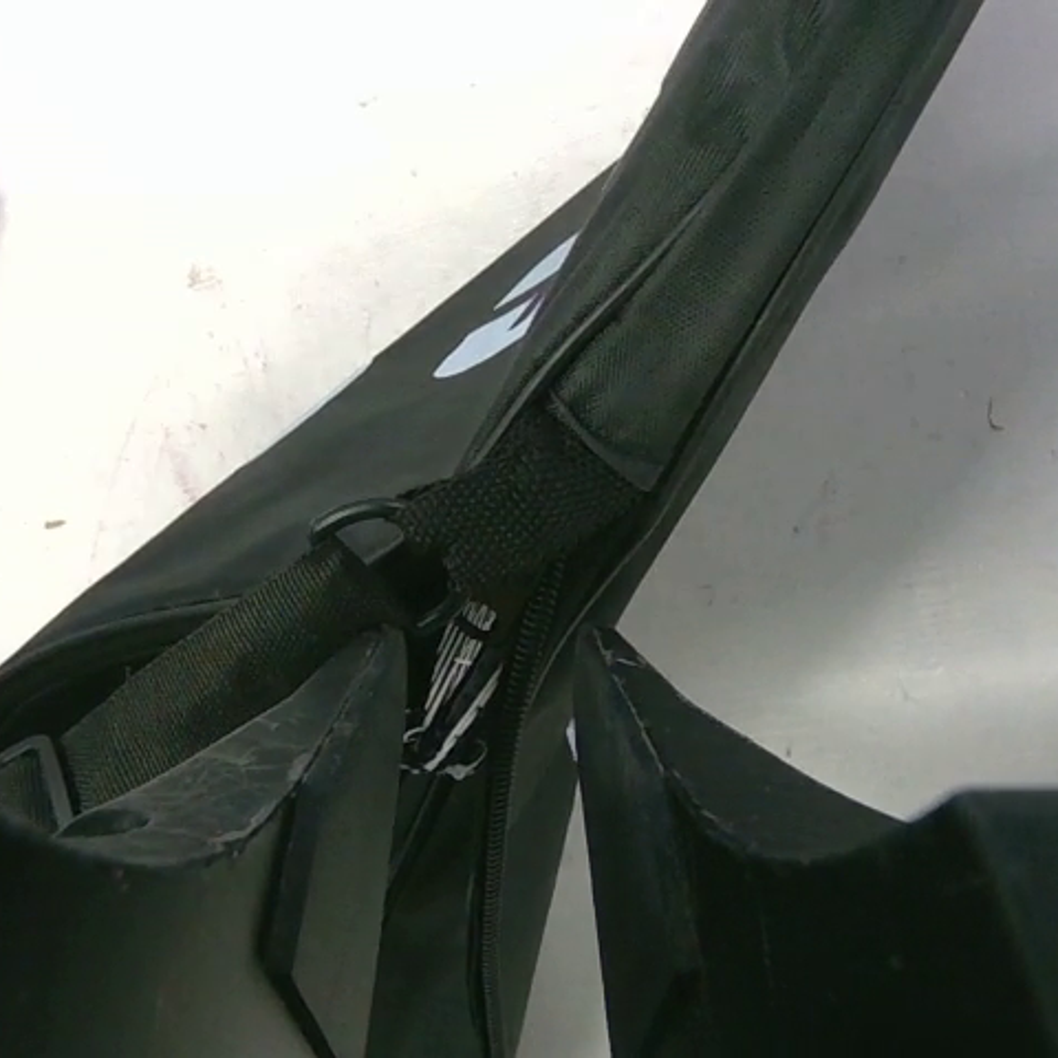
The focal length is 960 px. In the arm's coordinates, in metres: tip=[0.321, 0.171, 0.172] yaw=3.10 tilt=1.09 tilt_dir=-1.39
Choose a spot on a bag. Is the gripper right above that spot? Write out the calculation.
Bag: at (457, 512)
Where the gripper would land: (486, 644)
Gap right in the picture: about 0.002 m
Gap up in the picture: about 0.017 m
Picture right, in the arm's axes = (cos(yaw), sin(yaw)) = (cos(3.10), sin(3.10)) = (-0.999, 0.042)
Picture up, in the arm's axes = (-sin(yaw), cos(yaw)) = (-0.042, -0.999)
Move = gap right * picture right + gap up * picture up = 0.002 * (-0.999, 0.042) + 0.017 * (-0.042, -0.999) = (-0.003, -0.017) m
Goal = tip + move = (0.321, 0.171) + (-0.003, -0.017) = (0.318, 0.154) m
Distance to move = sqrt((-0.003)^2 + (-0.017)^2) = 0.017 m
Lined up (within 0.02 m)? 0.017 < 0.02, so yes
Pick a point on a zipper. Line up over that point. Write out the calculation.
Zipper: at (523, 666)
Where the gripper would land: (486, 644)
Gap right in the picture: about 0.006 m
Gap up in the picture: about -0.004 m
Picture right, in the arm's axes = (cos(yaw), sin(yaw)) = (cos(3.10), sin(3.10)) = (-0.999, 0.042)
Picture up, in the arm's axes = (-sin(yaw), cos(yaw)) = (-0.042, -0.999)
Move = gap right * picture right + gap up * picture up = 0.006 * (-0.999, 0.042) + (-0.004) * (-0.042, -0.999) = (-0.006, 0.004) m
Goal = tip + move = (0.321, 0.171) + (-0.006, 0.004) = (0.315, 0.175) m
Distance to move = sqrt((-0.006)^2 + 0.004^2) = 0.007 m
Lined up already (within 0.02 m)? 0.007 < 0.02, so yes
